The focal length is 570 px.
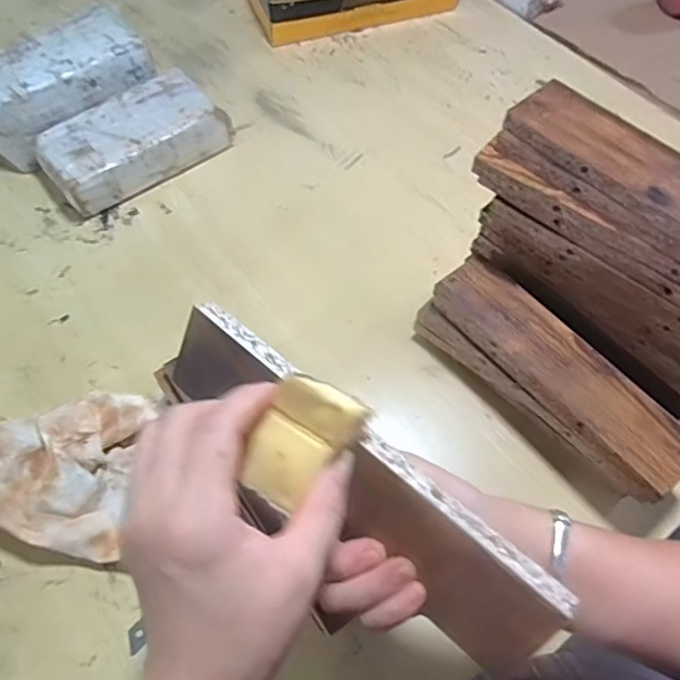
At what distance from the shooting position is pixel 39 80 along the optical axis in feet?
2.11

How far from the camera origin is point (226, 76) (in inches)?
31.25

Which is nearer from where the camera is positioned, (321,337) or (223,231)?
(321,337)

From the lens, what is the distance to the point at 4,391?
547mm

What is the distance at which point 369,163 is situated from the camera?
2.400 feet

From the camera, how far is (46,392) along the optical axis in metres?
0.55

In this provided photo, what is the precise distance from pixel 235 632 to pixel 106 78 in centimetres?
66.5

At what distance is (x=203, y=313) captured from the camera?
32.9 cm

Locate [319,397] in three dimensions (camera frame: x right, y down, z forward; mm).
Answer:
(-9, 26, 259)

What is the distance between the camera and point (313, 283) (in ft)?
2.05

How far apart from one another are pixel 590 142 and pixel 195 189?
455 mm

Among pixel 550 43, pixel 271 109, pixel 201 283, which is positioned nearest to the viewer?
pixel 201 283

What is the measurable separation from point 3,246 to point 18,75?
0.19 meters

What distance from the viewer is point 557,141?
0.42m

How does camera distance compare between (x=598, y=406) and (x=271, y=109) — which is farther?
(x=271, y=109)

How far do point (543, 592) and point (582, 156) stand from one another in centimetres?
30.7

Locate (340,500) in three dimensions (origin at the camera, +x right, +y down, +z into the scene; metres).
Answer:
(0.000, 0.072, 0.255)

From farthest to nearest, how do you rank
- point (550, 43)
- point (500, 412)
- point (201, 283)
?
point (550, 43) > point (201, 283) > point (500, 412)

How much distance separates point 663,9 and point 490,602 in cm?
106.2

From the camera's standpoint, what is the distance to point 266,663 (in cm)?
22.6

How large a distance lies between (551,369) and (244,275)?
32.3 cm

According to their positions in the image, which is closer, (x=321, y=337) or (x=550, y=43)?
(x=321, y=337)

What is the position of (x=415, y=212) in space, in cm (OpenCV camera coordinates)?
(9.2, -15.5, 69.2)
